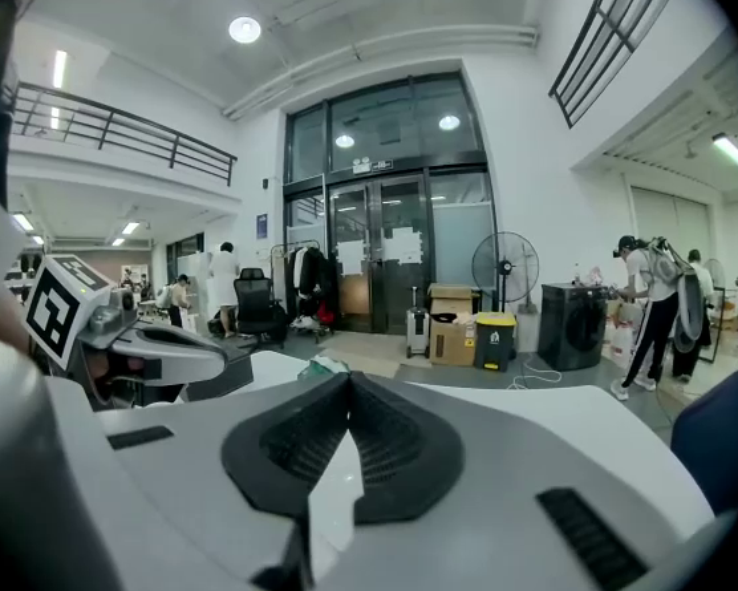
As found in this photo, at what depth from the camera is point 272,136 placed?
292.6cm

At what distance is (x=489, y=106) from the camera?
1916 millimetres

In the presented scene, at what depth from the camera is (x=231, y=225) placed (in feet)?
11.25

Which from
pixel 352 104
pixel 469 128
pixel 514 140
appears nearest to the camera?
pixel 514 140

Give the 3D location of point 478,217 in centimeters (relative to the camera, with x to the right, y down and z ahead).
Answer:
(158.6, -108.7, 255.8)

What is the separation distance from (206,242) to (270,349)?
11.049ft

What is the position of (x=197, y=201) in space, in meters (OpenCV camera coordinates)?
(-2.963, -1.576, 2.513)

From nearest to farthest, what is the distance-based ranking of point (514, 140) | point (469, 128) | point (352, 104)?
point (514, 140) < point (469, 128) < point (352, 104)

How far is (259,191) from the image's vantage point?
314.1 centimetres

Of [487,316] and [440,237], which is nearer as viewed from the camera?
[487,316]

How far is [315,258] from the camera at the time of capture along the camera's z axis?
9.317 feet

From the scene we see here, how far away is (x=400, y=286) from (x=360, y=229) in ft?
3.59

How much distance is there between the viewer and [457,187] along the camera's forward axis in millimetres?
2584

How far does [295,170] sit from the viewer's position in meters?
3.33

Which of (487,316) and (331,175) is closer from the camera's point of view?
(487,316)

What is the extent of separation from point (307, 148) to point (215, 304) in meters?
3.48

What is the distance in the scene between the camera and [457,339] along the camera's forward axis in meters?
2.02

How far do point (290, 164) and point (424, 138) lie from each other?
257.8 centimetres

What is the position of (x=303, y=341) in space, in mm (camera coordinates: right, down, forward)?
(-977, 712, 2896)

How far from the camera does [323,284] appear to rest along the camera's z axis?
9.241 ft

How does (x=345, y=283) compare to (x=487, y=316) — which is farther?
(x=345, y=283)

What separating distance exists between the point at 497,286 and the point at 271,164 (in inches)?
170.32

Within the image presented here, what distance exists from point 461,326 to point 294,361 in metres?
1.78
